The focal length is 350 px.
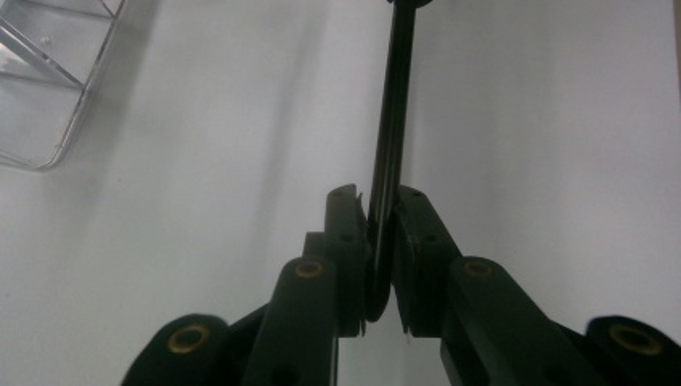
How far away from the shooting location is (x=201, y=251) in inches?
5.99

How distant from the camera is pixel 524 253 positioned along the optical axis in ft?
0.523

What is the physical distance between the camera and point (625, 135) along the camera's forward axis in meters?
0.177

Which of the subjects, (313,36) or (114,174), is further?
(313,36)

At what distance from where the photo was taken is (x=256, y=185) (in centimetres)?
16.1

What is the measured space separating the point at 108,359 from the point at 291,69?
0.497 feet

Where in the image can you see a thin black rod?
(391, 151)

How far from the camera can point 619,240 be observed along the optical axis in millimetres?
163

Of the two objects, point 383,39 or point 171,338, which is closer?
point 171,338

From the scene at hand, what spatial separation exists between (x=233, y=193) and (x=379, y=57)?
0.102 m

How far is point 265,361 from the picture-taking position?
0.050m

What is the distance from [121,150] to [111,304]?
0.069 meters

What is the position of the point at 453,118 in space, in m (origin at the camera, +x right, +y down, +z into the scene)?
(0.057, -0.038, 0.175)

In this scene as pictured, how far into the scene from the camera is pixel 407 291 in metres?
0.079

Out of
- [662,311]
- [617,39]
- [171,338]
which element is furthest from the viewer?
[617,39]

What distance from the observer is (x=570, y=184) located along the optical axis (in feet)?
0.555

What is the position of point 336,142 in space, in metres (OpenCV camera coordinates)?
(-0.002, -0.025, 0.168)

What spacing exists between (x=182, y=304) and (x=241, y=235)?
0.122 feet
